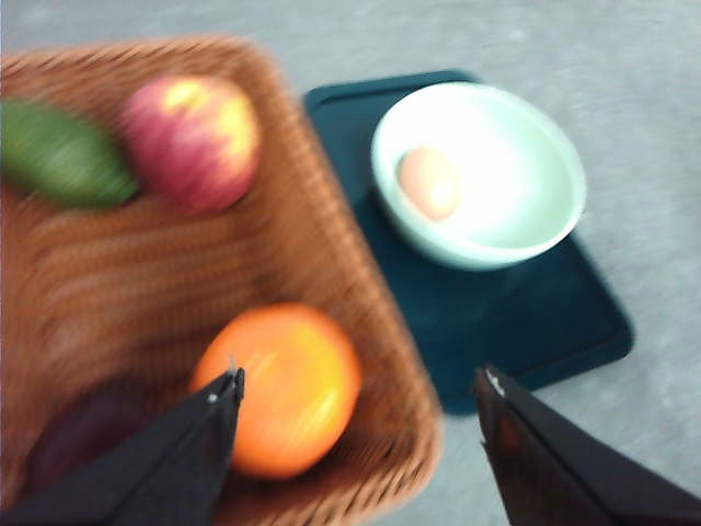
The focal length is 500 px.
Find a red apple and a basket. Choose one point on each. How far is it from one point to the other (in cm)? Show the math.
Red apple: pixel (191, 126), depth ≈ 26.3 cm
Basket: pixel (121, 293), depth ≈ 28.6 cm
Gap in the image plane ≈ 10.1 cm
Depth gap = 28.6 − 26.3 = 2.3 cm
Straight-line distance = √(gap in the image plane² + depth gap²) = √(10.1² + 2.3²) = 10.4 cm
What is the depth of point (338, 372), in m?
0.230
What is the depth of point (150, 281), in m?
0.293
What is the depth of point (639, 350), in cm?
35.3
